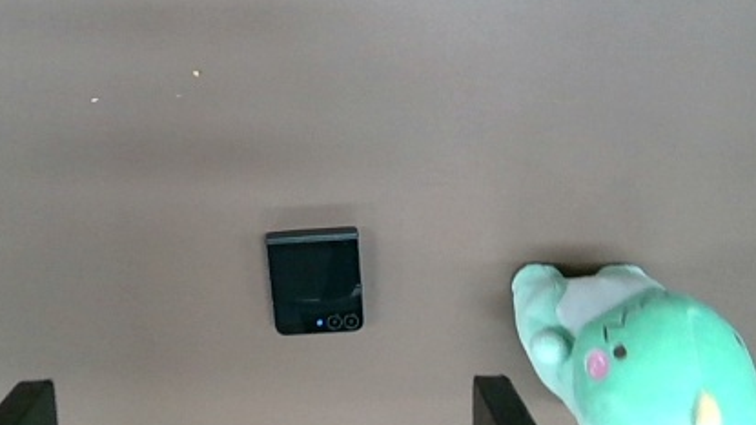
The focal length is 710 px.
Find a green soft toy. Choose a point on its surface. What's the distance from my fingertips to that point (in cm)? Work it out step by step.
Where the fingertips would meet: at (265, 391), depth ≈ 16.4 cm
Green soft toy: at (654, 376), depth ≈ 38.8 cm
Ahead = object depth - fingertip depth = 38.8 - 16.4 = 22.4 cm
Right of the fingertips ≈ 20.1 cm
Down from the fingertips ≈ 7.5 cm
Straight-line distance = √(ahead² + right² + down²) = √(22.4² + 20.1² + 7.5²) = 31.0 cm
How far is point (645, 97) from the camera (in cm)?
51.7
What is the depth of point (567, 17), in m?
0.505
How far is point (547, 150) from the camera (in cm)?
52.9
